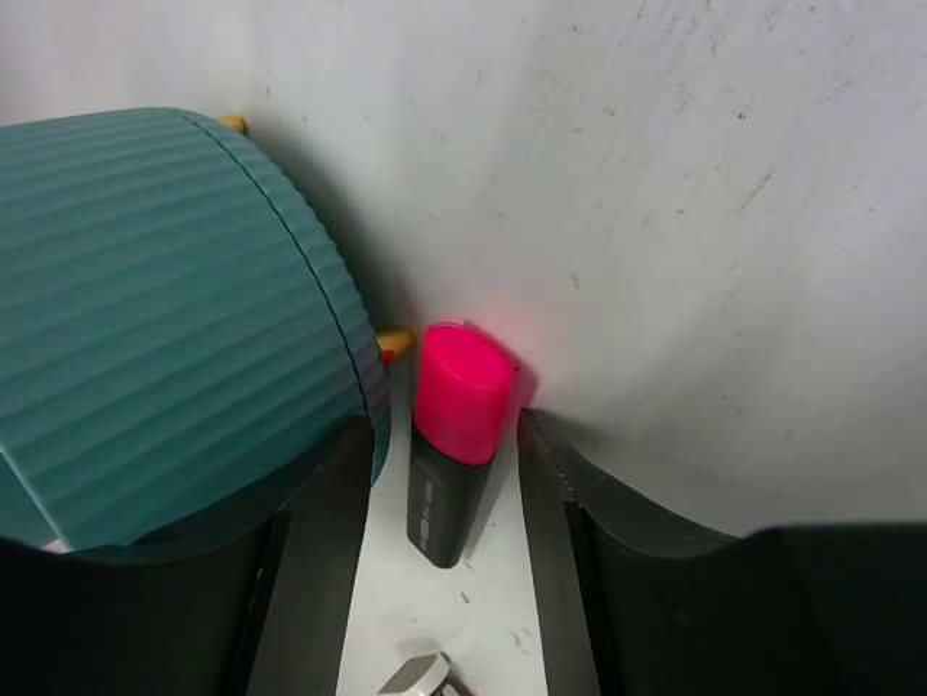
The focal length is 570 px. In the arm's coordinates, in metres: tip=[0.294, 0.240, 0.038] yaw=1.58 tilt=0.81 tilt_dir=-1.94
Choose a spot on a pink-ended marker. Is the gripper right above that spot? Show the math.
Pink-ended marker: pixel (465, 373)
Spot straight below the gripper: (446, 426)
Offset right in the image ≈ 0.006 m
Offset up in the image ≈ 0.020 m
Image right, in the arm's axes = (cos(yaw), sin(yaw)) = (cos(1.58), sin(1.58)) = (-0.009, 1.000)
Image up, in the arm's axes = (-sin(yaw), cos(yaw)) = (-1.000, -0.009)
Move = offset right * image right + offset up * image up = 0.006 * (-0.009, 1.000) + 0.020 * (-1.000, -0.009) = (-0.020, 0.006) m
Goal = tip + move = (0.294, 0.240) + (-0.020, 0.006) = (0.274, 0.246) m
Distance to move = sqrt((-0.020)^2 + 0.006^2) = 0.021 m
Lined up (within 0.02 m)? 0.021 >= 0.02, so no
